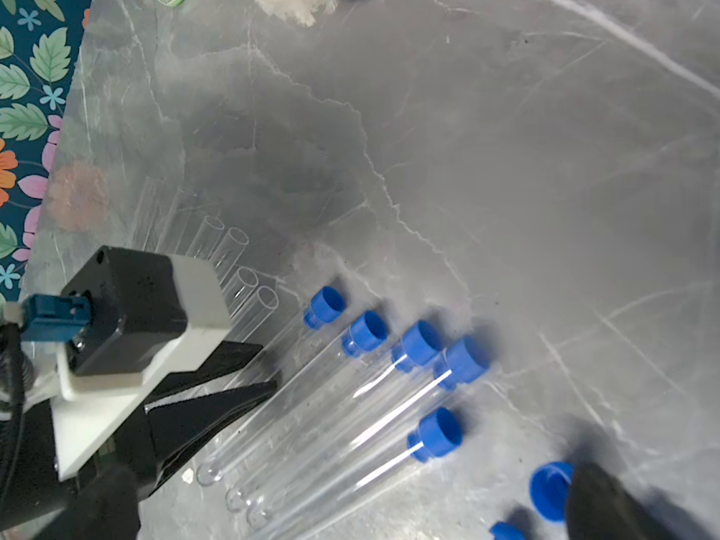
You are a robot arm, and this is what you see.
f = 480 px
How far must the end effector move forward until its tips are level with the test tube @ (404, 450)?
Roughly 8 cm ahead of the tips.
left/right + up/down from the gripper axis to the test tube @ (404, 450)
It's 3 cm right and 9 cm down in the gripper's frame.
